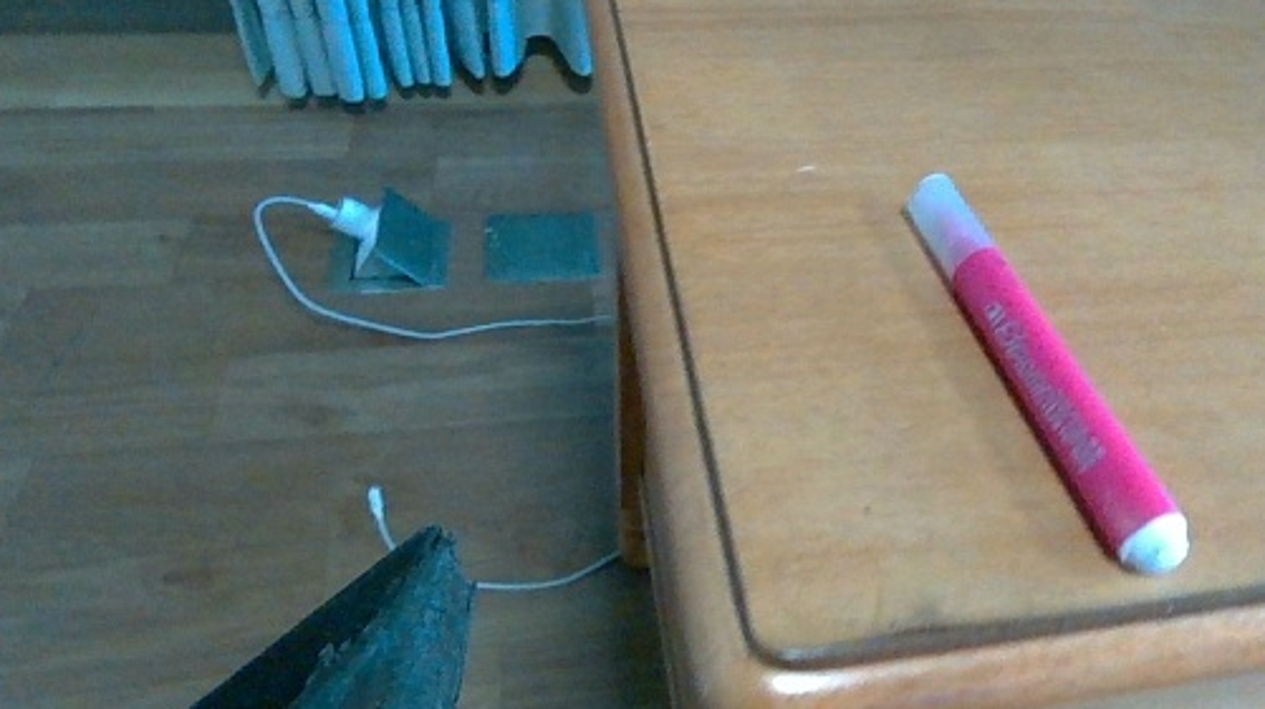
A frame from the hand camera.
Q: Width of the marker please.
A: 16 millimetres
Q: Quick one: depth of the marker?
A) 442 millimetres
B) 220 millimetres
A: B) 220 millimetres
